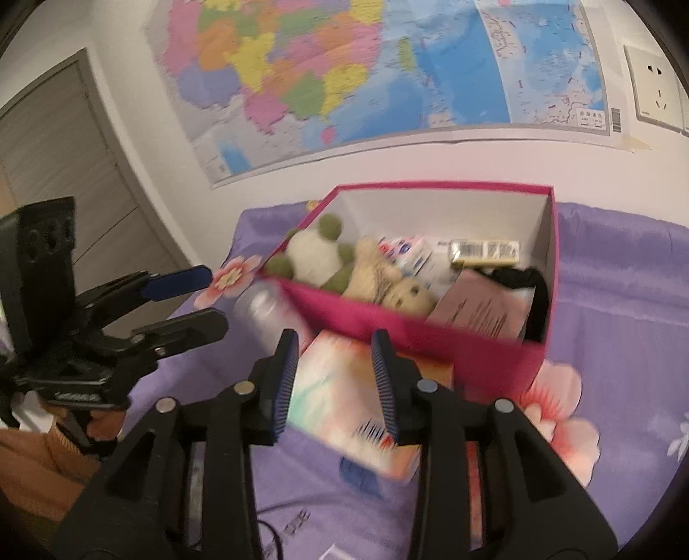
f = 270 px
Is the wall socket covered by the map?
No, the wall socket is in plain view beside the map.
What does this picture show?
A black gripper is pointed at an open pink box of soft toys and other small items on a purple floral cloth, with a second gripper at the left and a colourful map on the wall behind.
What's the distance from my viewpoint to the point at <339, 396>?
17.9 cm
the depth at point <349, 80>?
29.5 cm
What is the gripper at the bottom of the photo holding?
Nothing that can be seen.
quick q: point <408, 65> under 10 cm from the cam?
no
